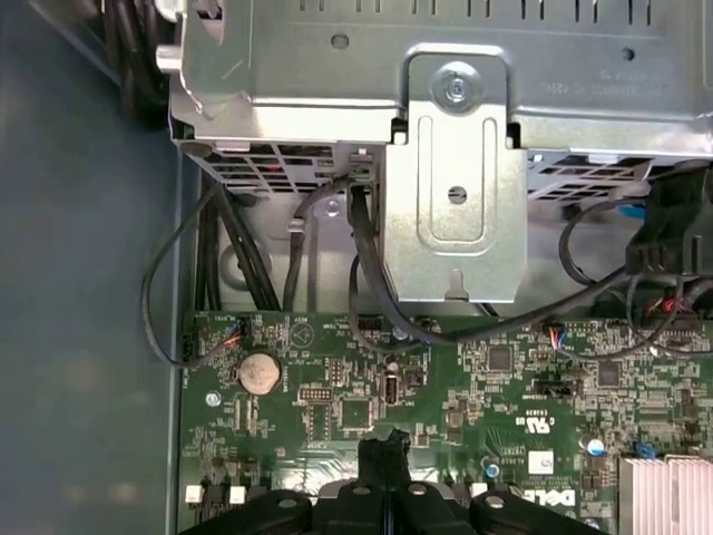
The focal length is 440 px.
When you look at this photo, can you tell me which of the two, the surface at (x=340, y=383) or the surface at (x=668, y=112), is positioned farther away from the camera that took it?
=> It would be the surface at (x=340, y=383).
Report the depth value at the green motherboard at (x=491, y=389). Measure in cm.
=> The camera is 22.8 centimeters from the green motherboard at (x=491, y=389).
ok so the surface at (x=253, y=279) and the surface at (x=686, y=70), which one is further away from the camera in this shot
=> The surface at (x=253, y=279) lies farther out.
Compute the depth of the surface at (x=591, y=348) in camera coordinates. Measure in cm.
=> Looks like 23.0 centimeters.
